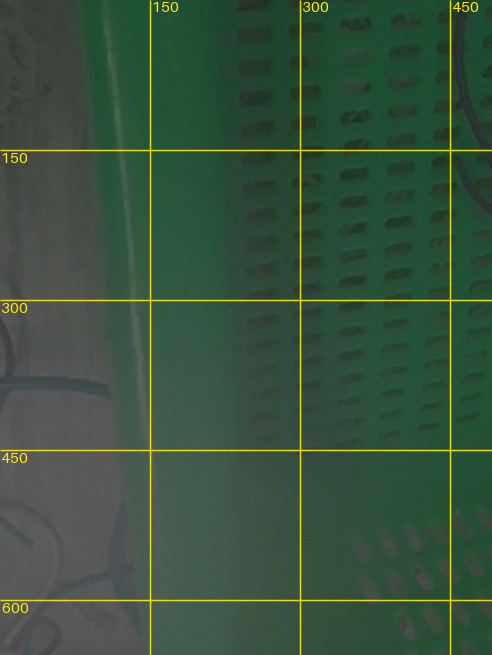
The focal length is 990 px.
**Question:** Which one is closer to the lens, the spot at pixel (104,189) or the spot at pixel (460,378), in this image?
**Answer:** Between the spot at pixel (104,189) and the spot at pixel (460,378), the one closer to the camera is the spot at pixel (104,189).

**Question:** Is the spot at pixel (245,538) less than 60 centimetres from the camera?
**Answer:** Yes

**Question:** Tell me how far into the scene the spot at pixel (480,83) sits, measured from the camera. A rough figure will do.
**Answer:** Looking through the camera, the spot at pixel (480,83) is about 23 centimetres away.

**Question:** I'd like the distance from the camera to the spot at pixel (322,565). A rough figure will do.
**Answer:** The distance from the camera to the spot at pixel (322,565) is 24 centimetres.

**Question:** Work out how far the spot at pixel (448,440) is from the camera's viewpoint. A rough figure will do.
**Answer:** From where the picture was taken, the spot at pixel (448,440) is about 27 centimetres away.

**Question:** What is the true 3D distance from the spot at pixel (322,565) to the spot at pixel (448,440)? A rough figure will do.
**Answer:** A string stretched from the spot at pixel (322,565) to the spot at pixel (448,440) would measure 5 centimetres.

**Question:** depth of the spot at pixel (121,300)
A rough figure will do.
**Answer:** The depth of the spot at pixel (121,300) is 12 centimetres.

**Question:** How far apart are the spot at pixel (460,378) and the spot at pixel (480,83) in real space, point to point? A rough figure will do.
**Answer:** The spot at pixel (480,83) lies at a distance from the spot at pixel (460,378) of about 8 centimetres.

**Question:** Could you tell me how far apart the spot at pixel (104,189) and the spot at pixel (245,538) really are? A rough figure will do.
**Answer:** The spot at pixel (245,538) lies at a distance from the spot at pixel (104,189) of about 15 centimetres.

